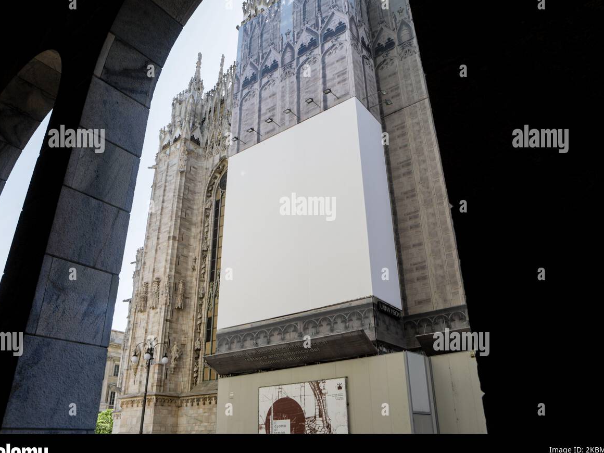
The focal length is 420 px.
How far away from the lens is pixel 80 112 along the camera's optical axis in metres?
2.82

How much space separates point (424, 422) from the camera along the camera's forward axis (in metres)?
10.2

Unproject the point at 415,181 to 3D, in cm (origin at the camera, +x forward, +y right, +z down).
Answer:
(1445, 391, -152)

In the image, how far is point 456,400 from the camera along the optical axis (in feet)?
35.2

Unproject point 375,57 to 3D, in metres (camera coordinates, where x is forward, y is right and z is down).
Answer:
(17.38, 3.04, -6.94)

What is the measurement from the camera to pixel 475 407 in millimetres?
10398

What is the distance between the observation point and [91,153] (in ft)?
9.21

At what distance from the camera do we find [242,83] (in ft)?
62.4

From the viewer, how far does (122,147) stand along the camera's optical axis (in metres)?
2.99

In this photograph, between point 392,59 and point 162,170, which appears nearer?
point 392,59

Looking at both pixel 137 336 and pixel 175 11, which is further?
pixel 137 336

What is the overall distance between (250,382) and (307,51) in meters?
12.8

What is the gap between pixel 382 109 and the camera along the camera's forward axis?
1613 cm

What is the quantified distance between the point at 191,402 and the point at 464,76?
18273mm

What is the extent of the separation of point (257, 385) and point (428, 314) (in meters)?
5.53

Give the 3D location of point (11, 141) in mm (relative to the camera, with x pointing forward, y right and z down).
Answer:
(4080, -2774, -811)

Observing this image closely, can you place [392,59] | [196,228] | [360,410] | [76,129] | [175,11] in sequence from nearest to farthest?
[76,129] < [175,11] < [360,410] < [392,59] < [196,228]

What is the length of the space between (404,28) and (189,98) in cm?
1329

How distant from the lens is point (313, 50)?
56.0 feet

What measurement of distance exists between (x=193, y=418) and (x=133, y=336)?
4876mm

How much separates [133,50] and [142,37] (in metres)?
0.12

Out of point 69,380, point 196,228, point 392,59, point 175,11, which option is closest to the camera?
point 69,380

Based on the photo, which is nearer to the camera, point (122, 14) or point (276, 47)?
point (122, 14)
